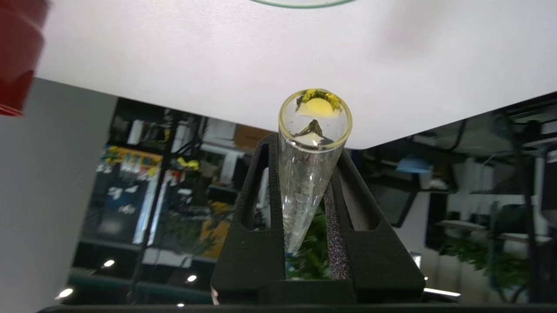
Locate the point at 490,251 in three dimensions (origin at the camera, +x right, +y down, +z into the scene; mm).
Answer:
(1880, 852, 2436)

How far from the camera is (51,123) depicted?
1.908ft

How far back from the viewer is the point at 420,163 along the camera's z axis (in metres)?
1.765

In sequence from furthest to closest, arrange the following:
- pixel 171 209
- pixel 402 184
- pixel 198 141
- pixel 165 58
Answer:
pixel 171 209 > pixel 198 141 > pixel 402 184 > pixel 165 58

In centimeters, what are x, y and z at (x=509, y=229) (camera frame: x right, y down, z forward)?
(199.6, 64.0, 237.0)

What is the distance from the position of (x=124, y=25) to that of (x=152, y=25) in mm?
28

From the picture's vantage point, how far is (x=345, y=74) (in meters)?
0.236

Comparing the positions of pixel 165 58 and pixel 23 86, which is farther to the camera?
pixel 165 58

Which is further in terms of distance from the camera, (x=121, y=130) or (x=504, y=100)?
(x=121, y=130)

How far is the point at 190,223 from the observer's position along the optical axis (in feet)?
9.177

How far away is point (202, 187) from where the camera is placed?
282.7 cm

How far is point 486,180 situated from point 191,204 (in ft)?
9.210

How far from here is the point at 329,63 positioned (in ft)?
0.733

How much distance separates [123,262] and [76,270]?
1.586 feet

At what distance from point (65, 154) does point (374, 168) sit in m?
1.785

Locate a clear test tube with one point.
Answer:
(311, 173)

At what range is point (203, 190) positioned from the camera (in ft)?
9.265

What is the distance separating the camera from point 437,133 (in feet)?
6.839
